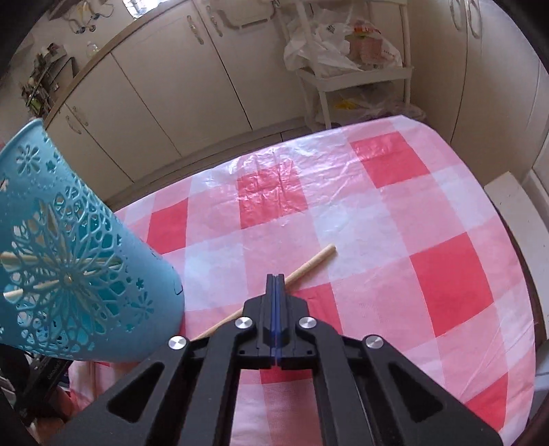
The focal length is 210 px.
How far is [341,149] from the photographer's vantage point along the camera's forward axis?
0.173 meters

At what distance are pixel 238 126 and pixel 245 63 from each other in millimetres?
305

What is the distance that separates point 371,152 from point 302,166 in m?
0.063

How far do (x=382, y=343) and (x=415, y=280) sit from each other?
0.206 ft

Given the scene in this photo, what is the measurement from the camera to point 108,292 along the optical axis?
0.270 feet

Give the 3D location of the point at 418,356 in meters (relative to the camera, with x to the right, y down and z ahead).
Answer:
(0.082, 0.073, 0.084)

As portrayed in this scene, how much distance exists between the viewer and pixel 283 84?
2.263 feet

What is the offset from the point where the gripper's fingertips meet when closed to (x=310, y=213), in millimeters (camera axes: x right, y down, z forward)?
(24, -48, 22)

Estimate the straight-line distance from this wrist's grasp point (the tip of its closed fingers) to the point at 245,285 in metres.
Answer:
0.024

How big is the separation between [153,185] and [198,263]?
3.592ft

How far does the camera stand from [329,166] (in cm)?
16.8

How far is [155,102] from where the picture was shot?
0.659 m

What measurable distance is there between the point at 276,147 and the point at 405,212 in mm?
134

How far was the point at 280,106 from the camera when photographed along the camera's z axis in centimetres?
78.0

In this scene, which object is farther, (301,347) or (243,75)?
(243,75)

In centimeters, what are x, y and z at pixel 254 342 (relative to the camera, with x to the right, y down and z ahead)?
(-0.9, 4.5, 7.6)

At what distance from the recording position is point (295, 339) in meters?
0.078

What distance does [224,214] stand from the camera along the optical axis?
0.175m

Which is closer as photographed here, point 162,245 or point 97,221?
point 97,221

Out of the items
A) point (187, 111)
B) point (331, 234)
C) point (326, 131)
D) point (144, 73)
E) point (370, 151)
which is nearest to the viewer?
point (331, 234)

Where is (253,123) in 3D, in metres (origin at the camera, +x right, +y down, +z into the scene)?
(-0.100, -0.470, 0.849)

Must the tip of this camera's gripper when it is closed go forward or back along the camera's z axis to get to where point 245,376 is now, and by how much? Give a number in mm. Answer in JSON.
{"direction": "back", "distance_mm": 22}

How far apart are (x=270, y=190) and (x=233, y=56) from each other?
2.392 feet

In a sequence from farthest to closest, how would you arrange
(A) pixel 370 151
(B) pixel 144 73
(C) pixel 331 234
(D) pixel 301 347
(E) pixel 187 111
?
(E) pixel 187 111
(B) pixel 144 73
(A) pixel 370 151
(C) pixel 331 234
(D) pixel 301 347

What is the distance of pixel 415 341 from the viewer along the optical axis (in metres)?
0.089

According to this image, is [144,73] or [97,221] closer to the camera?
[97,221]

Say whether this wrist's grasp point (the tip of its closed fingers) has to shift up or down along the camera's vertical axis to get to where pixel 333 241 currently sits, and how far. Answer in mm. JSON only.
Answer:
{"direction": "up", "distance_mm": 29}
